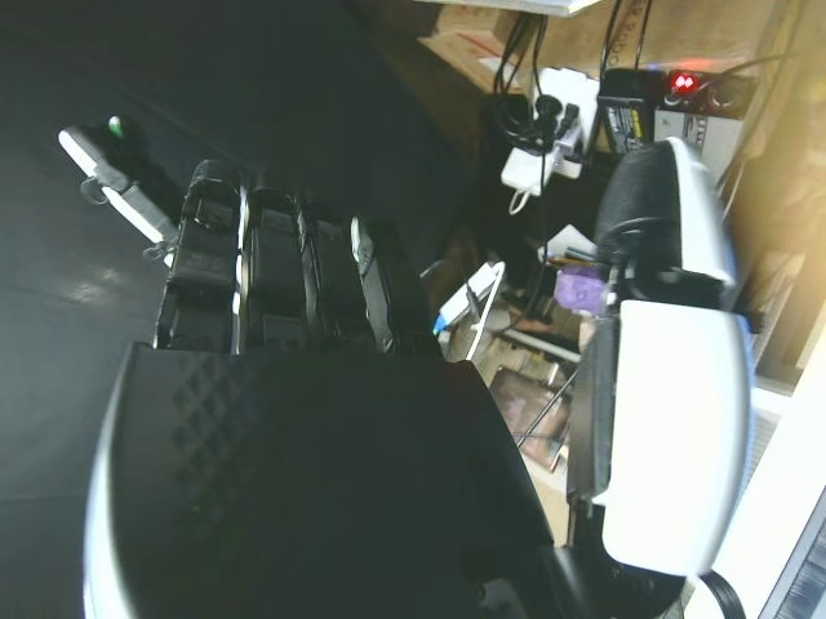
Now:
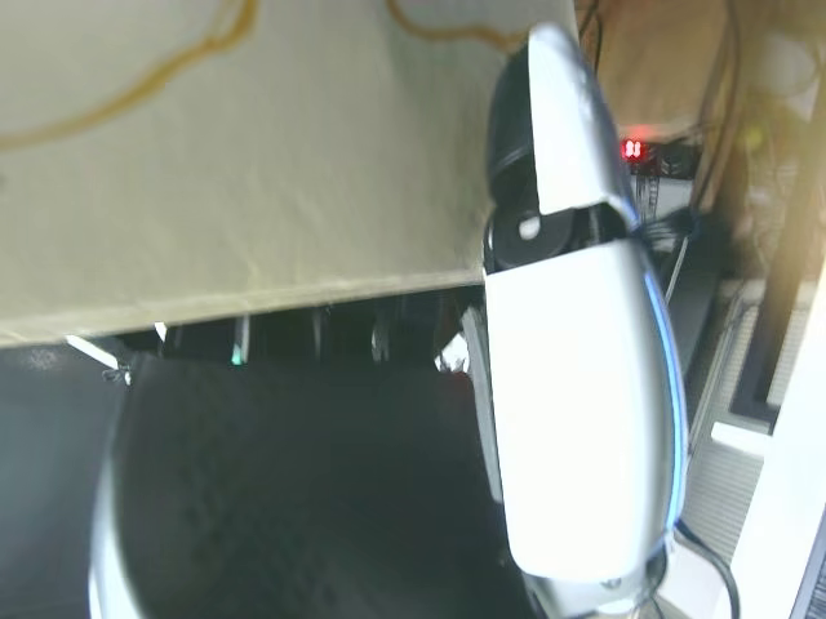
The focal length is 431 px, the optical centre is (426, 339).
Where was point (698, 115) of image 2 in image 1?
[757, 47]
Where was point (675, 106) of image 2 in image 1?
[734, 36]
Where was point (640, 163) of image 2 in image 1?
[689, 97]
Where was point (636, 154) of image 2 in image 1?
[686, 87]
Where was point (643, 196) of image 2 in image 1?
[687, 135]
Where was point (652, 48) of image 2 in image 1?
out of view
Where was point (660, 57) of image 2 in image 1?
out of view
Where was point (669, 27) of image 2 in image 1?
out of view
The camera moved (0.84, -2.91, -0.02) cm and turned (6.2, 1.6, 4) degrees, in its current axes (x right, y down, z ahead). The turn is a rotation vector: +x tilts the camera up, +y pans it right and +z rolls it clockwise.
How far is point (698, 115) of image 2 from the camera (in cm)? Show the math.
Match in image 1: (757, 47)
Lens distortion: too large to triangulate
Estimated depth ~ 49.6 cm
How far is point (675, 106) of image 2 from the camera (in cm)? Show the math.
Match in image 1: (734, 36)
Lens distortion: too large to triangulate
Estimated depth ~ 50.5 cm
